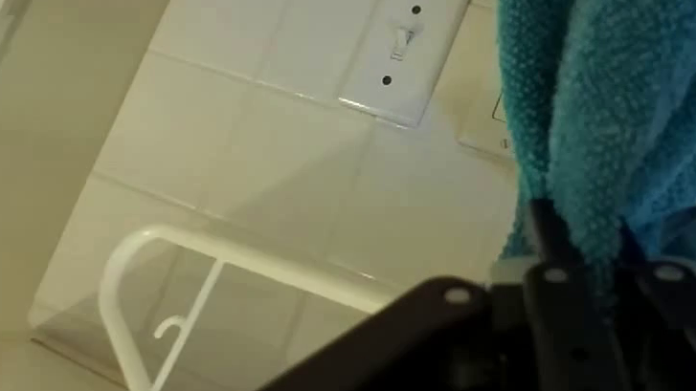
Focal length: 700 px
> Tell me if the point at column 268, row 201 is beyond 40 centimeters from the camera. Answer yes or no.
yes
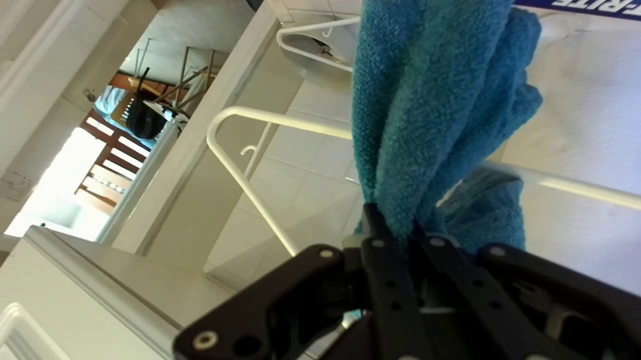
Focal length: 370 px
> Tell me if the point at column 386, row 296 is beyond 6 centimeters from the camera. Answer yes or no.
yes
